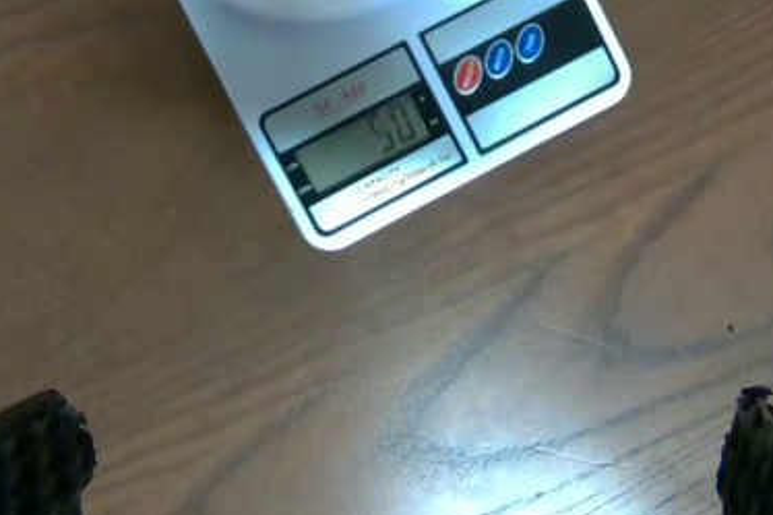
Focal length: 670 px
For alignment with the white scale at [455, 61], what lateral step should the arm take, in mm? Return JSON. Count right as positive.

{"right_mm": 17}

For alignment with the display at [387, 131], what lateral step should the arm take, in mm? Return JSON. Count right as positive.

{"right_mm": -10}

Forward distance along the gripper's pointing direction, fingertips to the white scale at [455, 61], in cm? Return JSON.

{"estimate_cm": 20.0}

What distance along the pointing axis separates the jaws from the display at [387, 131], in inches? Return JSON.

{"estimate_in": 7.4}

